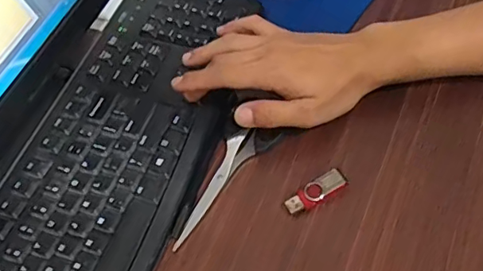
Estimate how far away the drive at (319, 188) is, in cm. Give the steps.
Edges: (287, 211), (344, 176)
Actual size ≈ 5.5 cm
Size in the image = √((344 - 287)² + (211 - 176)²) = 67 px
Focal length ≈ 510 px
Distance from the camera = focal length · actual size / size in the image = 510 · 5.5 / 67 = 41.9 cm
